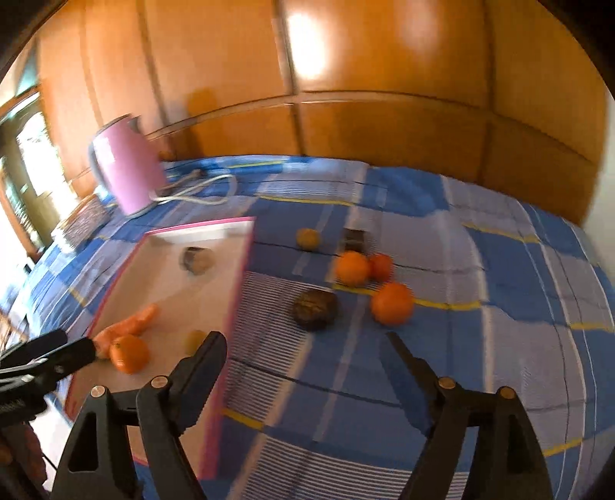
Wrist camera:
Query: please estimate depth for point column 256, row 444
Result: About 14 cm from the camera.
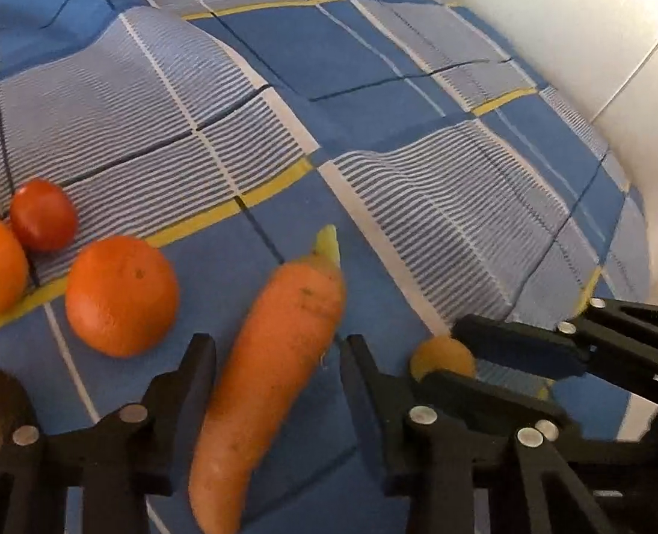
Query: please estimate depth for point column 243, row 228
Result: About 15 cm from the camera.
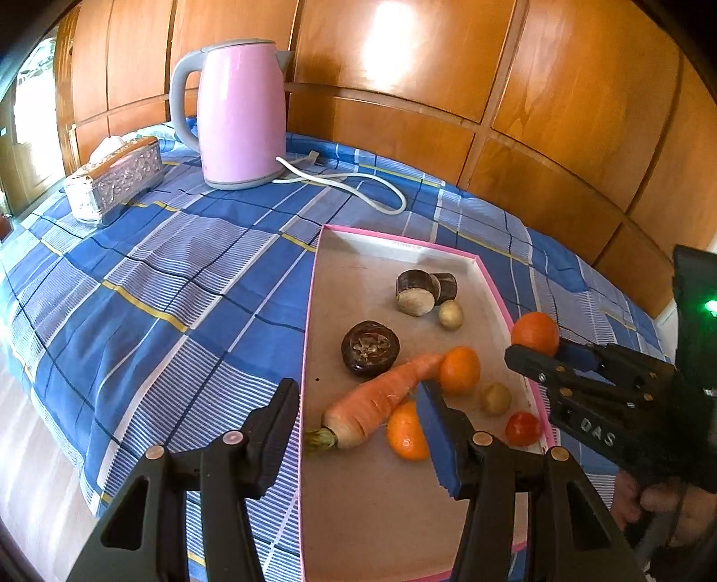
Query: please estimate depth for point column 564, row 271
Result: About 39 cm from the camera.
